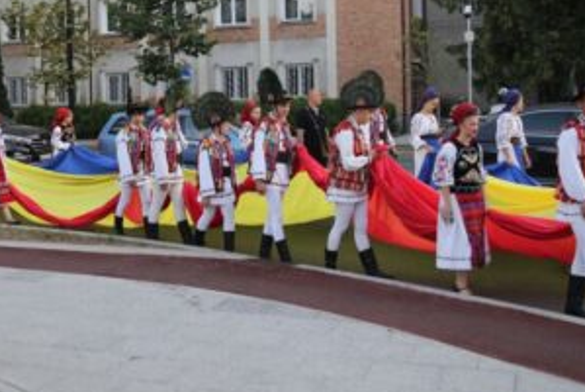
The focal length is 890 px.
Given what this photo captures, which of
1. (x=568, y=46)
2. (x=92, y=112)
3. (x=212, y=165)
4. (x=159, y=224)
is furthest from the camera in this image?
(x=92, y=112)

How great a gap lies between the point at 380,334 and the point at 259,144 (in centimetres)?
417

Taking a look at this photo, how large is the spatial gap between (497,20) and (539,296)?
24.6 metres

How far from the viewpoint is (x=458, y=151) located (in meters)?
8.81

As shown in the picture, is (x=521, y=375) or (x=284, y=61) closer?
(x=521, y=375)

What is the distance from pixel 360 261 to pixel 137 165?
12.2ft

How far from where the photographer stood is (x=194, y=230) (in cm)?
1274

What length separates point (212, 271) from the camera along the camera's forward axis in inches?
401

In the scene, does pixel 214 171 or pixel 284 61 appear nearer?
pixel 214 171

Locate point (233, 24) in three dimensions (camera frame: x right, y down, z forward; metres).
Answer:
(-2.69, -7.87, 40.63)

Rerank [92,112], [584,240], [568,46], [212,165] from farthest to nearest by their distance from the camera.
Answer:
[92,112], [568,46], [212,165], [584,240]

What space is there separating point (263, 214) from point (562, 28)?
22148 millimetres

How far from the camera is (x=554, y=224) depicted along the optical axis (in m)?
9.48

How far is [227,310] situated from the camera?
8.17 meters

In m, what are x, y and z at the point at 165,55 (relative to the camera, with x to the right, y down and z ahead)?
(-5.01, -5.50, 34.70)

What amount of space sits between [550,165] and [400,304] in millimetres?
9140

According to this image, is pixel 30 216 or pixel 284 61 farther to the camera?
pixel 284 61

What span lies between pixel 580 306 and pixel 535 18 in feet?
83.8

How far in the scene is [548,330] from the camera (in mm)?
7577

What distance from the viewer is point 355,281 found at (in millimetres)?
9573

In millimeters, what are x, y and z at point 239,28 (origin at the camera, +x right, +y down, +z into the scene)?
(-2409, -7645, 40418)

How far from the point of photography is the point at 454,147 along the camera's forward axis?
878 cm

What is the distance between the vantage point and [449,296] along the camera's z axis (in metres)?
8.79
